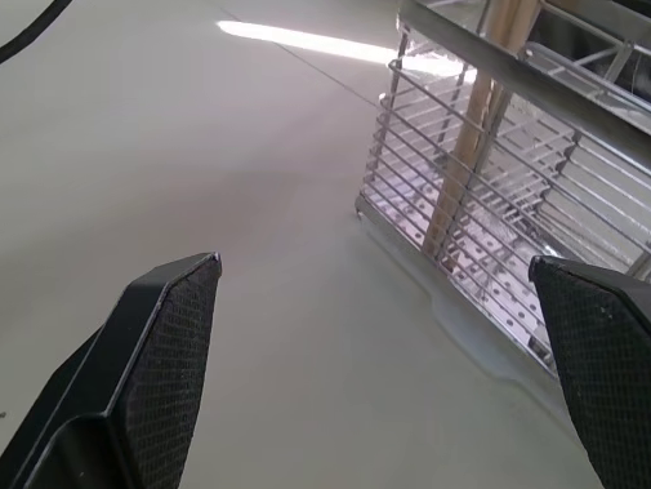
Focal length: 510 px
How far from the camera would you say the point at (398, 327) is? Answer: 269 millimetres
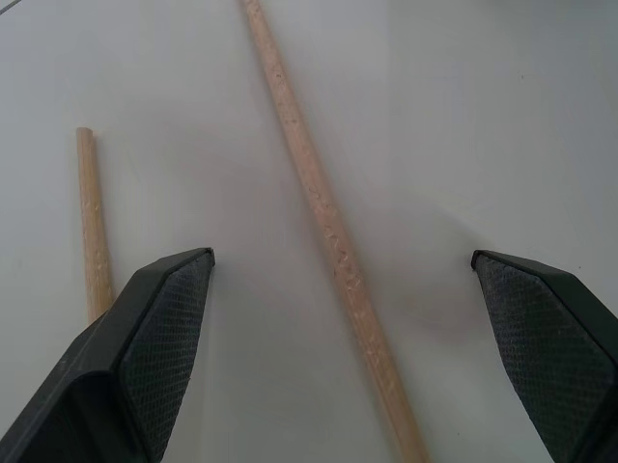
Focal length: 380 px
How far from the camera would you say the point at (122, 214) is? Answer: 108 millimetres
